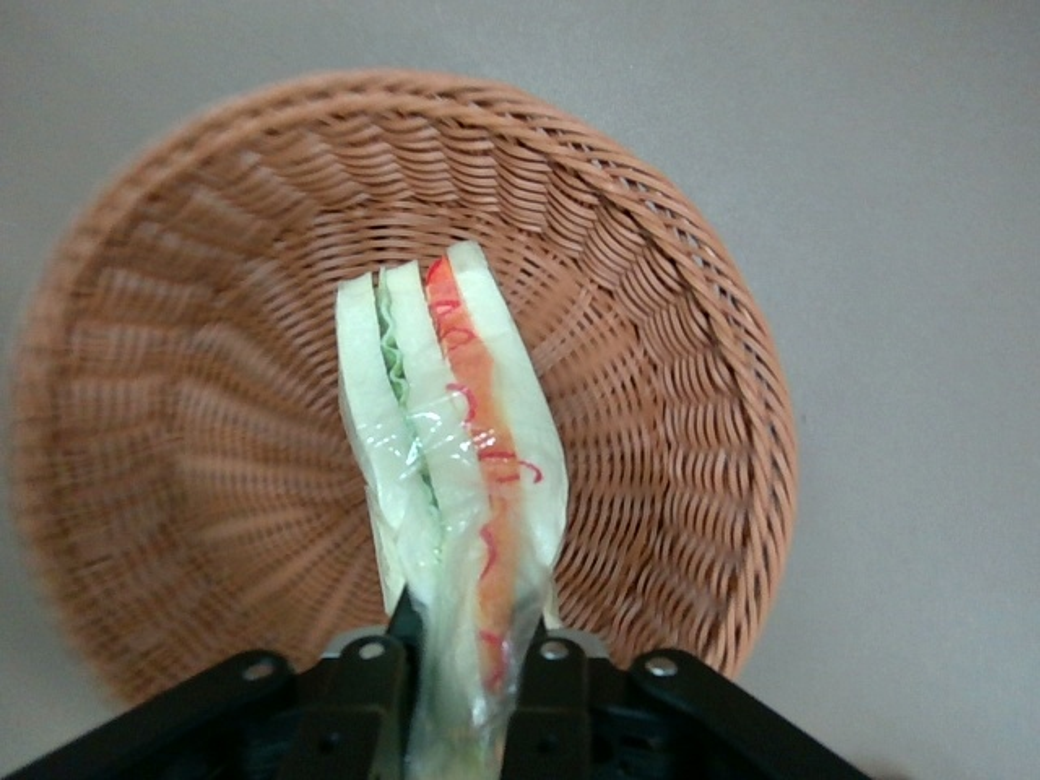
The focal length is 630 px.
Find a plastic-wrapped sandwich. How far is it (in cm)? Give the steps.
Location: (446, 470)
Edge pixels: (372, 529), (567, 494)
Apparent span = sqrt((567 - 372)**2 + (529 - 494)**2) = 198 px
Real span ~ 4.5 cm
Depth = focal length * real span / apparent span = 630 * 4.5 / 198 = 14.3 cm
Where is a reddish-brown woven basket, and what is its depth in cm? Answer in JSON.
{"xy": [684, 374], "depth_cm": 24.4}
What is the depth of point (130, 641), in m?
0.26
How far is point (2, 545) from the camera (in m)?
0.30
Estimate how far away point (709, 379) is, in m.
0.23
